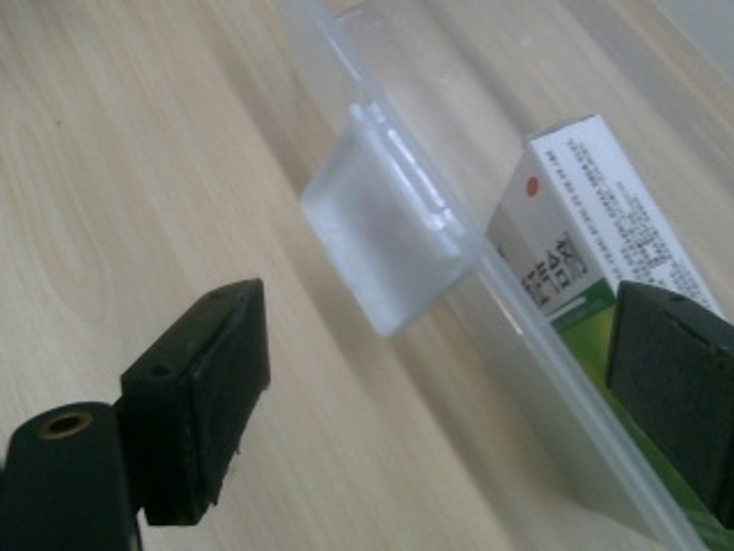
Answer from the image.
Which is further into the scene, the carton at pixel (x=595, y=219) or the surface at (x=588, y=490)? the surface at (x=588, y=490)
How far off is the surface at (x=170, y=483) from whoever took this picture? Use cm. roughly 7.1 cm
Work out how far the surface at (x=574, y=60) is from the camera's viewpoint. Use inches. roughly 11.0 in
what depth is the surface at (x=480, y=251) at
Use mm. roughly 150 mm
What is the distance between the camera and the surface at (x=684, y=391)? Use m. roughly 0.078 m
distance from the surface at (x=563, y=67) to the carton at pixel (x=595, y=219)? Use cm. roughly 16.7 cm
